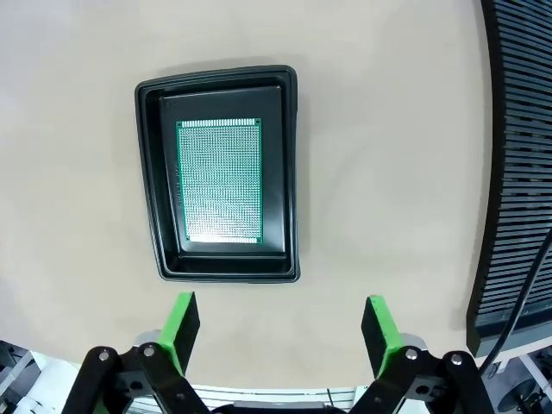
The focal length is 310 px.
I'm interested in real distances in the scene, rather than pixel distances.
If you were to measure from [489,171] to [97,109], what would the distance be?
0.417m

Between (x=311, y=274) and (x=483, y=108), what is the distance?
0.253 metres

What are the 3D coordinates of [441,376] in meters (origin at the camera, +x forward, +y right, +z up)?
(0.082, 0.054, -0.053)

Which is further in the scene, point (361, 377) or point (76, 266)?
point (361, 377)

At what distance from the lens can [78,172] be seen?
29.2 cm

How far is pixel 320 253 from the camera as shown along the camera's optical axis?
0.307 metres

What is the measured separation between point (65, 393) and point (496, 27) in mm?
964

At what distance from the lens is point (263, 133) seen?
0.891 feet

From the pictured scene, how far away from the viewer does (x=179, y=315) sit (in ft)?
0.373

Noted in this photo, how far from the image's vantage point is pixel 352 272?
1.024ft

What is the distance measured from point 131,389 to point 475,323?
0.367 metres

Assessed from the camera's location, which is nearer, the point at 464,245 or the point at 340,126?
the point at 340,126

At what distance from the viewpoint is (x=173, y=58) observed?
0.254 metres

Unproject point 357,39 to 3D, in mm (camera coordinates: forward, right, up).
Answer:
(243, 73, 160)

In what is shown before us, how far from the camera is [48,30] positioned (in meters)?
0.240

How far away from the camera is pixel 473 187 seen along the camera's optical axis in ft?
0.915

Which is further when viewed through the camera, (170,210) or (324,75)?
(170,210)

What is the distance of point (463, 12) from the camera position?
8.78 inches

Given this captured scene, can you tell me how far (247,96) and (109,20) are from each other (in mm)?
177

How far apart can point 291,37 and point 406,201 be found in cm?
19.0

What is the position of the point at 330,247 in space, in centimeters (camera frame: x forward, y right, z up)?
(30.5, 5.4, -3.3)
